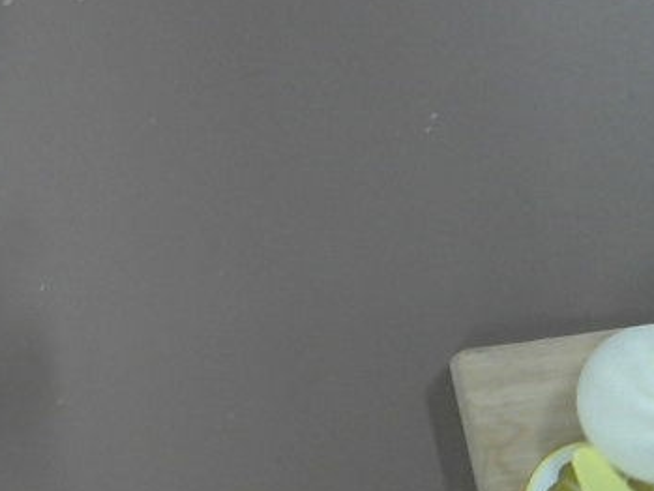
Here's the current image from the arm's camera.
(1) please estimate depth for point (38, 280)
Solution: Estimated at 372 millimeters.
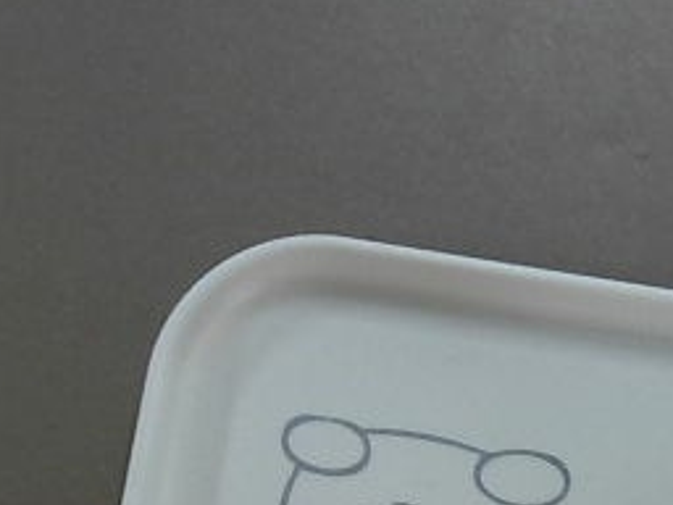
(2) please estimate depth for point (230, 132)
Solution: Estimated at 273 millimeters.
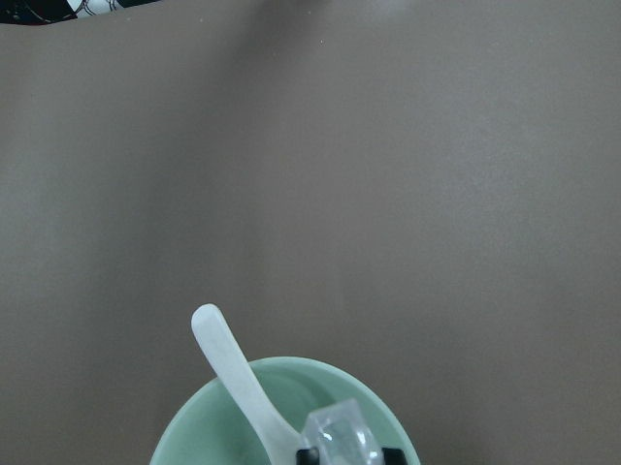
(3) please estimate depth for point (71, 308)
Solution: Estimated at 321 millimeters.
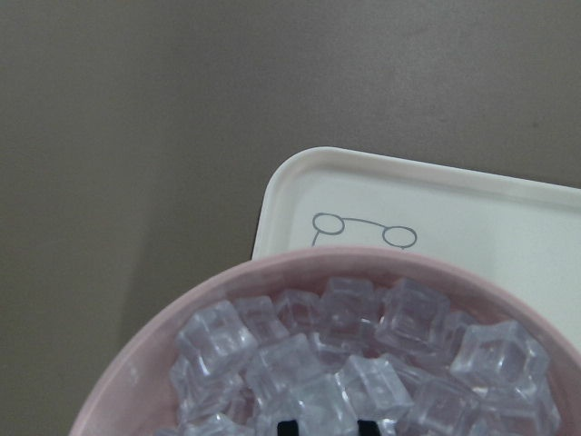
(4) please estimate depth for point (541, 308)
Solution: Estimated at 234 millimeters.
